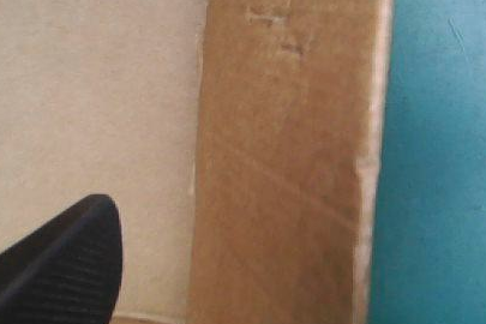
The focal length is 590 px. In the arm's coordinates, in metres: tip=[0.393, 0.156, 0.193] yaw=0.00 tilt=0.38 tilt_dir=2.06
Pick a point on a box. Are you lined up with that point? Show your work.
Box: at (83, 78)
Going straight down, the gripper lands at: (361, 161)
Gap right in the picture: about -0.108 m
Gap up in the picture: about 0.029 m
Picture right, in the arm's axes = (cos(yaw), sin(yaw)) = (cos(0.00), sin(0.00)) = (1.000, 0.000)
Picture up, in the arm's axes = (-sin(yaw), cos(yaw)) = (0.000, 1.000)
Move = gap right * picture right + gap up * picture up = -0.108 * (1.000, 0.000) + 0.029 * (0.000, 1.000) = (-0.108, 0.029) m
Target = tip + move = (0.393, 0.156) + (-0.108, 0.029) = (0.285, 0.185) m
Distance to move = sqrt((-0.108)^2 + 0.029^2) = 0.112 m
Lined up (within 0.02 m)? 0.112 >= 0.02, so no
